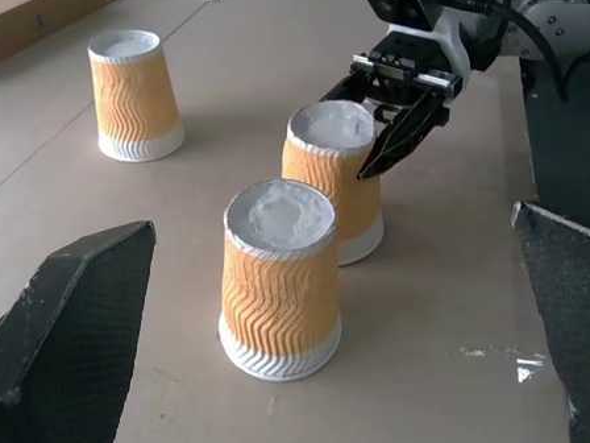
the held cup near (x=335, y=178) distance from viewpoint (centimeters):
30.1
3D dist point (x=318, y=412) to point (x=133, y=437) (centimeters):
9.0
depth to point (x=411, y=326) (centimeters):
30.3
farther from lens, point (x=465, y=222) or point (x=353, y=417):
point (x=465, y=222)
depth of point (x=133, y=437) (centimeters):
25.0
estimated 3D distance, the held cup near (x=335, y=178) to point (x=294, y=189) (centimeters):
4.3
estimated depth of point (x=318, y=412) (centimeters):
26.1
